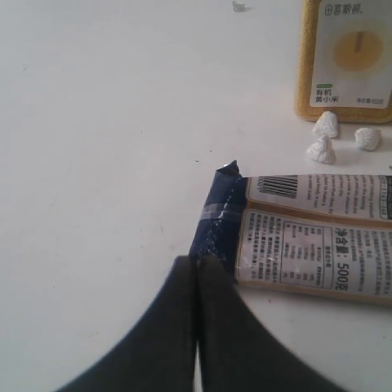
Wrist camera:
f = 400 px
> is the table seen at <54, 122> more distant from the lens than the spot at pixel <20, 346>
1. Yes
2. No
1.
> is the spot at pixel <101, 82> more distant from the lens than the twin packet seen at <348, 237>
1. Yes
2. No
1.
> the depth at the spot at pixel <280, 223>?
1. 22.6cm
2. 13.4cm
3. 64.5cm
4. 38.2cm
1.
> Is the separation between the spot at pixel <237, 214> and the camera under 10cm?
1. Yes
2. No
2.
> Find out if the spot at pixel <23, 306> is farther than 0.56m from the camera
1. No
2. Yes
1.
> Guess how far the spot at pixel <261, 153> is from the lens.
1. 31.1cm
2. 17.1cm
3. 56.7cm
1.
